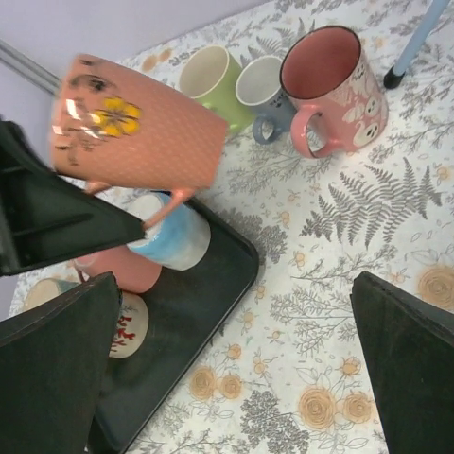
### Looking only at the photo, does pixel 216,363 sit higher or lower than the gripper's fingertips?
lower

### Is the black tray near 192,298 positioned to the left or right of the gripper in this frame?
left

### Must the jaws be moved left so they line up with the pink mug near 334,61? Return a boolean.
false

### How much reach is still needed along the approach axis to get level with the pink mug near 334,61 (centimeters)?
34.2 cm

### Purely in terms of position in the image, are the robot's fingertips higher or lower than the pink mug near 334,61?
lower

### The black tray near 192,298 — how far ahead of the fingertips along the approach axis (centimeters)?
20.0 cm

